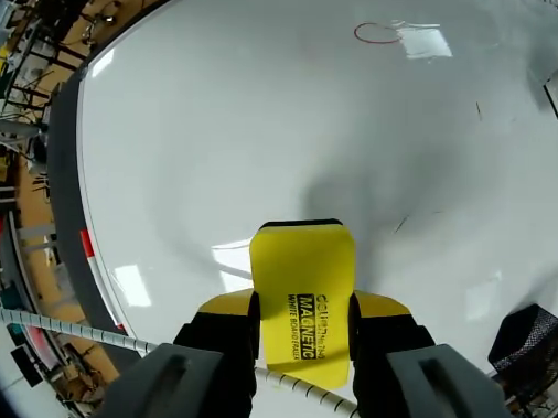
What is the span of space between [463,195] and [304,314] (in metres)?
0.157

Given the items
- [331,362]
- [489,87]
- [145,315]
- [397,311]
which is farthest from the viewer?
[145,315]

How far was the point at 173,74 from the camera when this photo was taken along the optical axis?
0.184 m

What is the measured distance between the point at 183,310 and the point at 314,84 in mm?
241

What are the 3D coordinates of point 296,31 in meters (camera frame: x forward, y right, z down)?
(0.158, 0.010, -0.152)

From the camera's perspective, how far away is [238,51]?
169 millimetres

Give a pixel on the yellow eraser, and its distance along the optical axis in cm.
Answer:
[301, 266], 9.7 cm

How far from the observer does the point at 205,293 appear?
19.9cm

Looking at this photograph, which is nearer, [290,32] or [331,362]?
[331,362]

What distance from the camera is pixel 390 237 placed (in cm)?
16.2

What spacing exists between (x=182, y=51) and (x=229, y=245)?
0.640 ft

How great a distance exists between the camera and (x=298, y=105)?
165 millimetres

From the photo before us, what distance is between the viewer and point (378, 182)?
0.524ft

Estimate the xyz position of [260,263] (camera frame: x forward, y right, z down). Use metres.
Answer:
(0.100, -0.008, 0.024)

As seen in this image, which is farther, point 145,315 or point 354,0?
point 145,315

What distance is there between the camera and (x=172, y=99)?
0.187m

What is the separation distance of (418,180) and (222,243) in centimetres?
16.5

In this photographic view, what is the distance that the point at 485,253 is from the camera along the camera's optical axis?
0.145 metres
